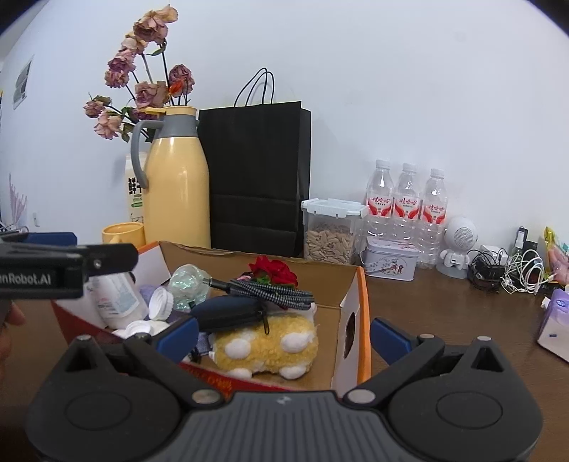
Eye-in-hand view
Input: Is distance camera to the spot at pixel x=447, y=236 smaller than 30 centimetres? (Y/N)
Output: N
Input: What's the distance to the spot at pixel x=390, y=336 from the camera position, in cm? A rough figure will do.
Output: 11 centimetres
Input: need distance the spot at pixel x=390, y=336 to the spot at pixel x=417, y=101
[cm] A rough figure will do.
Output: 60 centimetres
